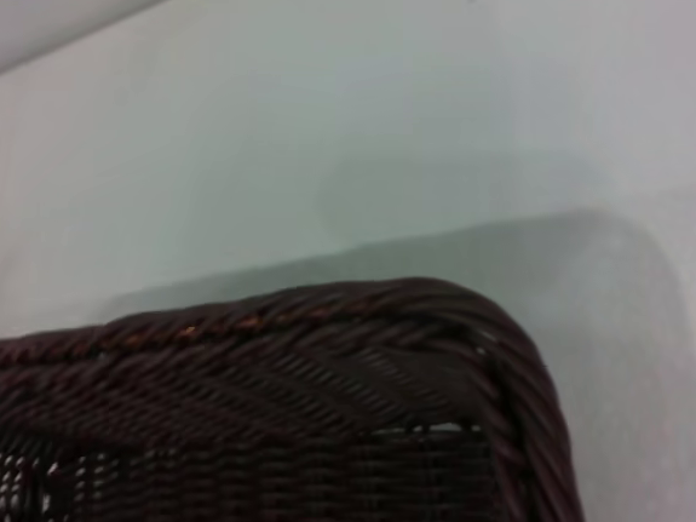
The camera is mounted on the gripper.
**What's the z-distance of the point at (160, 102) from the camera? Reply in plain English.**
The camera is separated from the point at (160, 102) by 41.5 cm.

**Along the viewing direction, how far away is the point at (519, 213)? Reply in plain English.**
The depth of the point at (519, 213) is 28.2 cm.

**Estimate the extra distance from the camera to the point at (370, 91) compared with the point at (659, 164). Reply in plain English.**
Taking the point at (659, 164) as the reference, the point at (370, 91) is farther away by 7.5 cm.

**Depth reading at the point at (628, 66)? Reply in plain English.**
The camera is separated from the point at (628, 66) by 27.2 cm.

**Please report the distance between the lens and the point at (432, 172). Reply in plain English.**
In this image, the depth of the point at (432, 172) is roughly 30.7 cm.

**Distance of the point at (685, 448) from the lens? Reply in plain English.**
The point at (685, 448) has a depth from the camera of 23.5 cm.

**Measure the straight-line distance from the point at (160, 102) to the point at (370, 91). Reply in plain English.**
distance from the point at (160, 102) to the point at (370, 91) is roughly 14.2 cm

